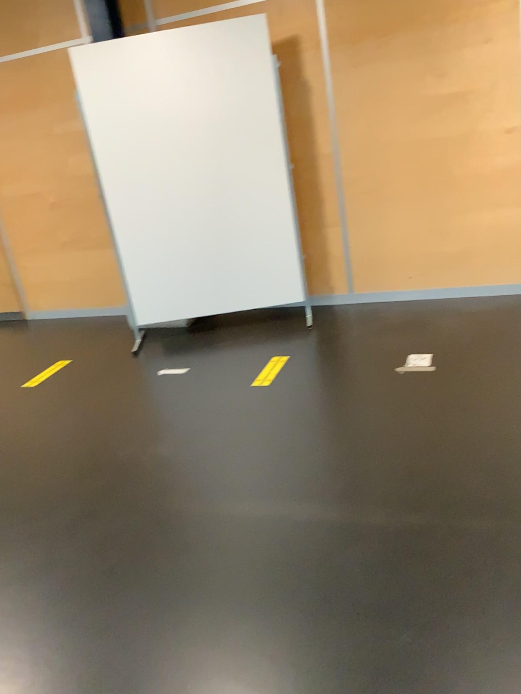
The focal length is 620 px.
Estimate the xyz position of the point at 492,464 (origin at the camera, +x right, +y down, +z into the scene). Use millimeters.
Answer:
(897, 455, 2396)

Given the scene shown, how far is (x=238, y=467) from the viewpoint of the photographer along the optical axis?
2673 millimetres

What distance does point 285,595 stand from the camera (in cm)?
193

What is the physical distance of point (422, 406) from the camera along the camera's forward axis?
115 inches

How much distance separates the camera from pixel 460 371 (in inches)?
125

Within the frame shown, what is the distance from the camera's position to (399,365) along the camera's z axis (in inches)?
132

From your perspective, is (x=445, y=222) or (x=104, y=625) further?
(x=445, y=222)

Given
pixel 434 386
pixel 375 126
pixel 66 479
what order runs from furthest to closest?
pixel 375 126 > pixel 434 386 > pixel 66 479

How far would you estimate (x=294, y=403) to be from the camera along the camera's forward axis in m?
3.16

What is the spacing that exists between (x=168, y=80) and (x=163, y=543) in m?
2.81

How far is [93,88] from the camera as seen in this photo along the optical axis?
383 centimetres

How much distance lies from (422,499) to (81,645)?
124 cm

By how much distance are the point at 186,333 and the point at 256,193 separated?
3.63ft

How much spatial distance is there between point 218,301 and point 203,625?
271 centimetres

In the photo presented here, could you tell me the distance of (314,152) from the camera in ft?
13.8

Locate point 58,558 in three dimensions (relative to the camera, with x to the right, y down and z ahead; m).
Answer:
(-0.75, 0.78, 2.30)

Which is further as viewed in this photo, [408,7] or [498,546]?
[408,7]

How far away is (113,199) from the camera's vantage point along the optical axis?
406 cm

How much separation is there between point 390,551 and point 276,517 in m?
0.46

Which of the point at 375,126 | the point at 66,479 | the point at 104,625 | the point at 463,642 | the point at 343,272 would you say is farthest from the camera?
the point at 343,272

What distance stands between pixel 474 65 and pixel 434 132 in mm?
436

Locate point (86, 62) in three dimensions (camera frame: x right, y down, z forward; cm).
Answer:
(-107, -175, 378)

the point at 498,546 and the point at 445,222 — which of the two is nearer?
the point at 498,546
